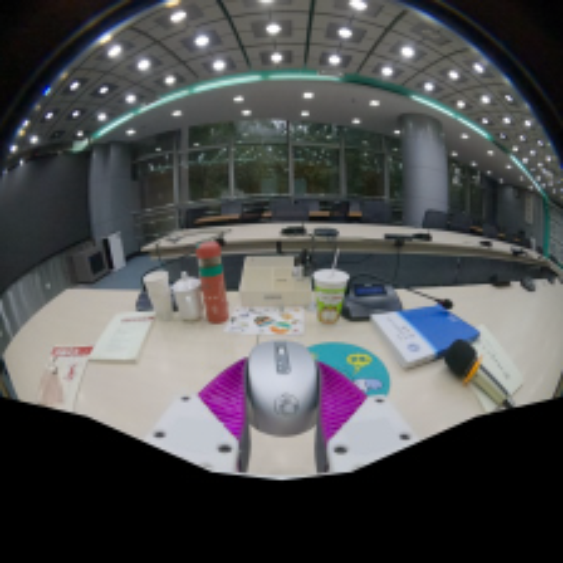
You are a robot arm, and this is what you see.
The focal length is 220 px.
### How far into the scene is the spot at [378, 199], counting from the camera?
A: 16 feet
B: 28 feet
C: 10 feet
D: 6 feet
A

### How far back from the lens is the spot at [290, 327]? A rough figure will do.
2 feet.

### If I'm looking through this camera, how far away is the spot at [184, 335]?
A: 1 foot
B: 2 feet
B

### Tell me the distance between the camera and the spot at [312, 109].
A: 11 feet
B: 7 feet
A

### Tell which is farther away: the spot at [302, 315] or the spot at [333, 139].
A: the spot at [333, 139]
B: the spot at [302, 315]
A

